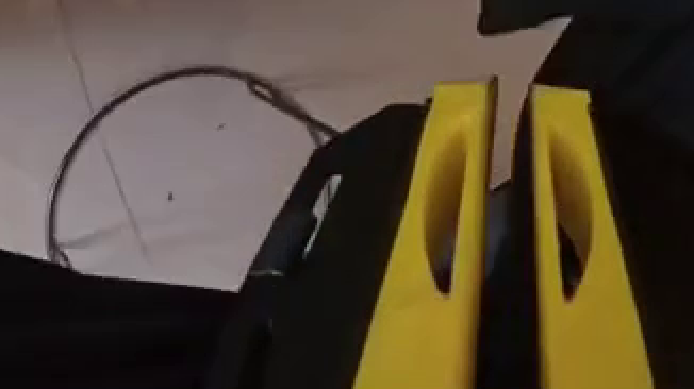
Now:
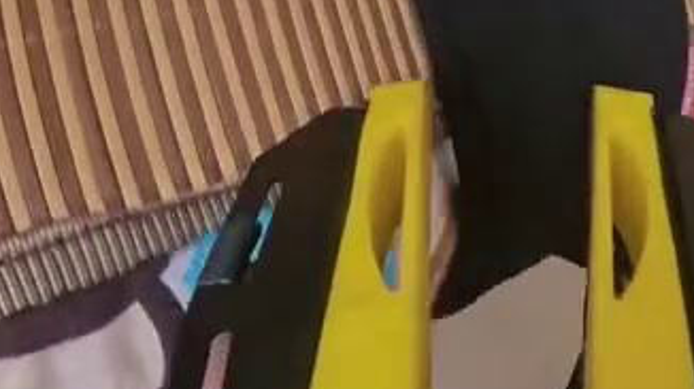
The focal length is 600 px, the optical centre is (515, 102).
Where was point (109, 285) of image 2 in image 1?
out of view
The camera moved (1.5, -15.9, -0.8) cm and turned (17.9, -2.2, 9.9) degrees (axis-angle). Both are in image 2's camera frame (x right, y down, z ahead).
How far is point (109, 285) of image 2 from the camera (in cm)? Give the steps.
In image 1: out of view, so can't triangulate
Depth by eye ~ 12.1 cm
